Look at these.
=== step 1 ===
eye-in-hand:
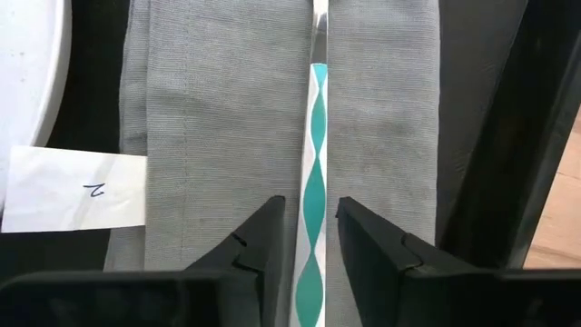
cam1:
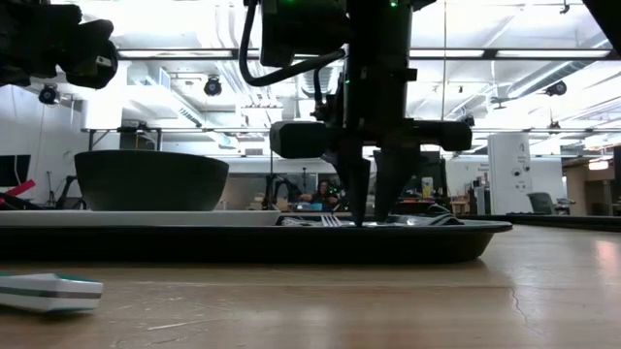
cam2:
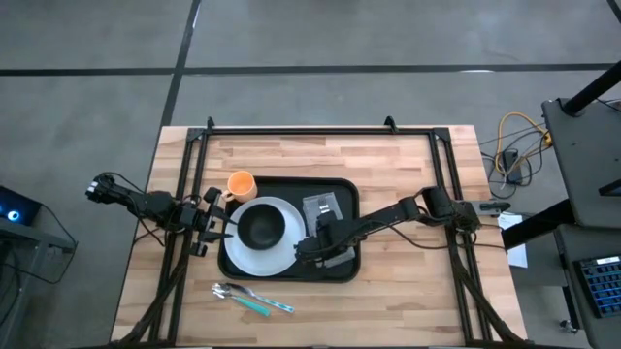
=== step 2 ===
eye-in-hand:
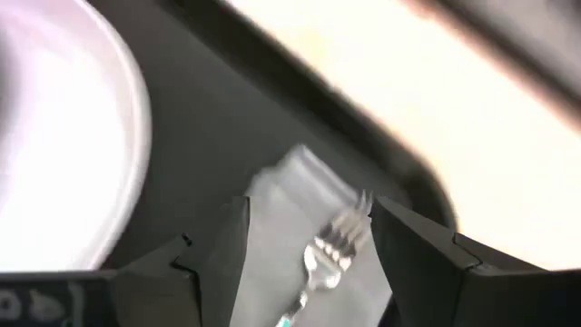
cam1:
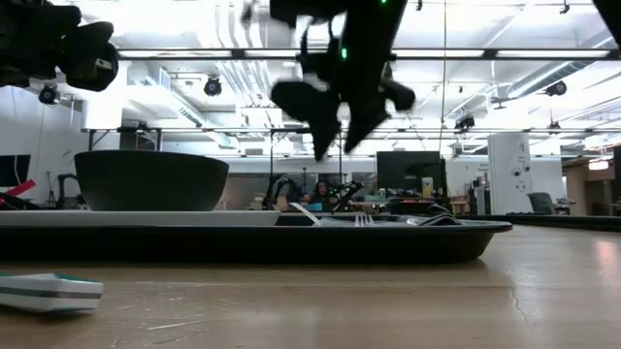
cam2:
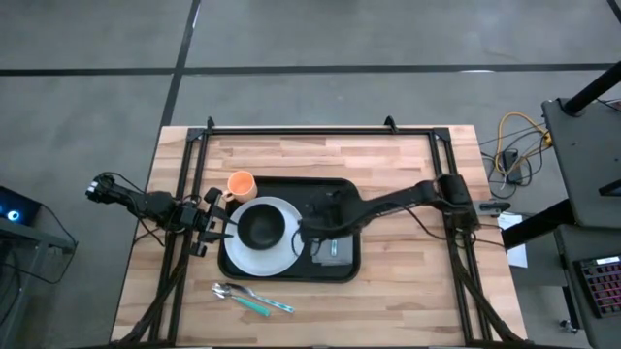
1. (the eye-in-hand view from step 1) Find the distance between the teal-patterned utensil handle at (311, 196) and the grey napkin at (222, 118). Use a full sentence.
Measured point to point, the teal-patterned utensil handle at (311, 196) and the grey napkin at (222, 118) are 45 millimeters apart.
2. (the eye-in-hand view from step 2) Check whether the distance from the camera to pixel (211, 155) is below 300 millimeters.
yes
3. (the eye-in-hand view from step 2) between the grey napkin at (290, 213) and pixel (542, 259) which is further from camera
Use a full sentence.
Of the grey napkin at (290, 213) and pixel (542, 259), the more distant from the viewpoint is pixel (542, 259).
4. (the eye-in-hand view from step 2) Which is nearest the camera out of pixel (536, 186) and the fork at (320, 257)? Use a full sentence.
Of pixel (536, 186) and the fork at (320, 257), the shallower in depth is the fork at (320, 257).
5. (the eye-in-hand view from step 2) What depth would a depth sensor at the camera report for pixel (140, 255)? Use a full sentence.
The camera is separated from pixel (140, 255) by 176 millimeters.
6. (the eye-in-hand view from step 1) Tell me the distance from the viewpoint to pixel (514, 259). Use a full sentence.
Pixel (514, 259) is at a depth of 117 millimeters.
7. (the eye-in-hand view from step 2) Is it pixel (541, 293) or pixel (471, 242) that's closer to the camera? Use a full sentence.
Pixel (541, 293) and pixel (471, 242) differ in depth, and the closer of them is pixel (541, 293).
